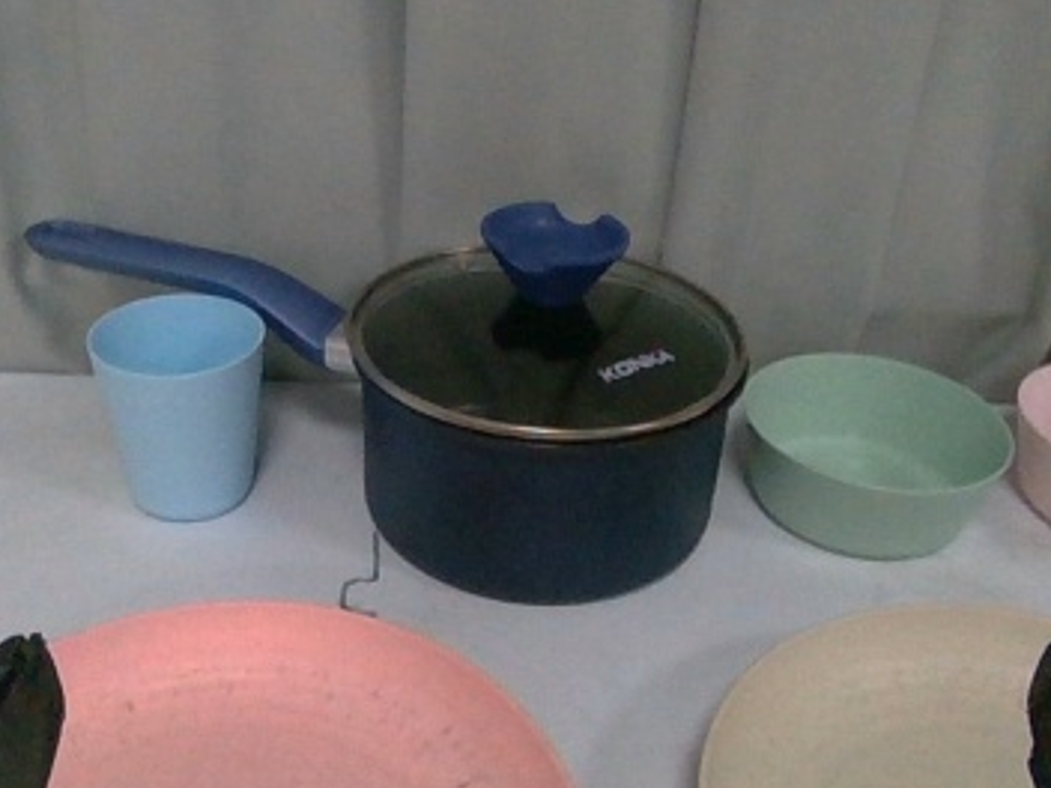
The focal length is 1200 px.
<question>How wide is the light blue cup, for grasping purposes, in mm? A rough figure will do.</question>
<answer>64 millimeters</answer>
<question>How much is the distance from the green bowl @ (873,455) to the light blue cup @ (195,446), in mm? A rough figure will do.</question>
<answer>331 millimeters</answer>
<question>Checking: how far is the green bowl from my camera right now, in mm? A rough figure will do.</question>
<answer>591 millimeters</answer>
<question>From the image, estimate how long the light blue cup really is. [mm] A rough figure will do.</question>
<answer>101 millimeters</answer>
